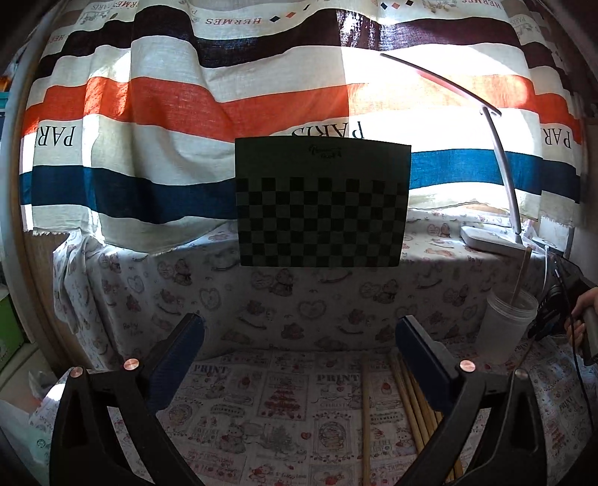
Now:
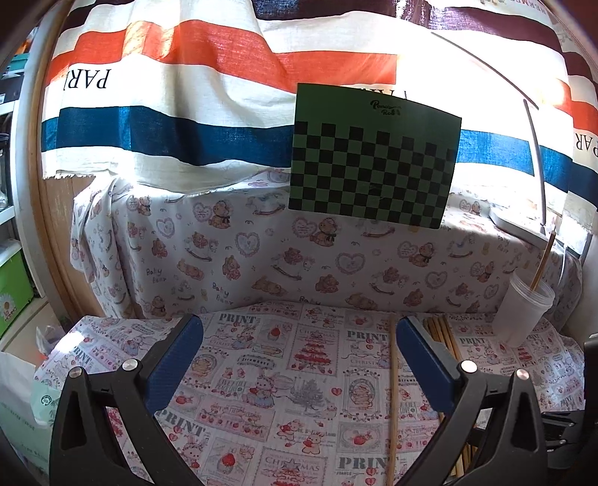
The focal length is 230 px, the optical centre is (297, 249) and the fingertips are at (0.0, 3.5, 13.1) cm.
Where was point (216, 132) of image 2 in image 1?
[171, 192]
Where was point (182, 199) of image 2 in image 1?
[146, 258]
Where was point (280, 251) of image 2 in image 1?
[242, 304]
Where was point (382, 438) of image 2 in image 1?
[355, 477]
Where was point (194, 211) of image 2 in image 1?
[158, 269]
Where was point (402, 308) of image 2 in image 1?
[374, 345]
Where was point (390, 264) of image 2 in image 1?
[353, 305]
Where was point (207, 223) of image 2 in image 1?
[171, 281]
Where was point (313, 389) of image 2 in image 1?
[282, 434]
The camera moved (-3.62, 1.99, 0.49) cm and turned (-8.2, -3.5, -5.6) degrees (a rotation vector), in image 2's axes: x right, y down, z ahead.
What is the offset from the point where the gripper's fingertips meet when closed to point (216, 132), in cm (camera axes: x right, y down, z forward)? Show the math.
In image 1: (171, 192)
Lens distortion: too large to triangulate
Depth ~ 24.6 cm
Right of the camera ~ -10.0 cm
Down from the camera ~ -14.5 cm
From the fingertips = (right, down, depth) - fingertips = (-10.0, -14.5, 24.6) - (0.0, 3.5, 13.1) = (-10.0, -18.0, 11.5) cm
Between the fingers? no
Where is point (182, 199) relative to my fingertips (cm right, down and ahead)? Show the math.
In image 1: (146, 258)
Lens distortion: too large to triangulate
Depth ~ 27.2 cm
Right of the camera ~ -15.3 cm
Down from the camera ~ -6.6 cm
From the fingertips = (right, down, depth) - fingertips = (-15.3, -6.6, 27.2) - (0.0, 3.5, 13.1) = (-15.3, -10.1, 14.1) cm
Between the fingers? no
